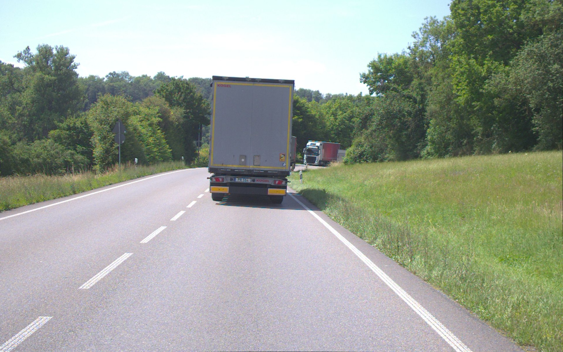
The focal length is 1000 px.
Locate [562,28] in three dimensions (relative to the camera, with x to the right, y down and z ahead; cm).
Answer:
(1872, -946, 6650)

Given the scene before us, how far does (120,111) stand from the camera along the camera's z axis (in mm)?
67138

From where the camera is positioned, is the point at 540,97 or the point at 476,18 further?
the point at 476,18

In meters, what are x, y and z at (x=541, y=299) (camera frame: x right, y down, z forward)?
(2.66, 1.28, 10.23)

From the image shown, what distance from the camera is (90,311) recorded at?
31.1ft

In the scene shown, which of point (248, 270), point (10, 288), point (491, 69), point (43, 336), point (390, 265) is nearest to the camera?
point (43, 336)

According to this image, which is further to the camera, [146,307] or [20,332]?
[146,307]

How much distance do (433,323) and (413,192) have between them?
1025 inches

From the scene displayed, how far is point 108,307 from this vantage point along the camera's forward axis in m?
9.84

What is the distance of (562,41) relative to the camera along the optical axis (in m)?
66.3

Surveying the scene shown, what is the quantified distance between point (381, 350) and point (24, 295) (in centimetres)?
429

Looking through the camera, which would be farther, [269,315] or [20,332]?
[269,315]

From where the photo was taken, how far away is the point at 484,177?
34.9 meters

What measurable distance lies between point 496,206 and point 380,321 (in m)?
16.8

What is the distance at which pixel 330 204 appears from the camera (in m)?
30.8

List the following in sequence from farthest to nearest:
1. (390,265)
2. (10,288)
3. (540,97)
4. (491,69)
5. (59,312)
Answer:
(491,69)
(540,97)
(390,265)
(10,288)
(59,312)

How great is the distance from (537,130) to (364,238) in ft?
195

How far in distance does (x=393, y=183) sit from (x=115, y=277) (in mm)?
30181

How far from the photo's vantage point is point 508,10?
7265 cm

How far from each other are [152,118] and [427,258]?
6595 cm

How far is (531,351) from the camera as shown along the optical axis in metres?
8.05

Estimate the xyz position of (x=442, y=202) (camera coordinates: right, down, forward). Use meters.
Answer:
(4.81, 0.87, 29.60)

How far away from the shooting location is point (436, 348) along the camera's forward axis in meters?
7.98
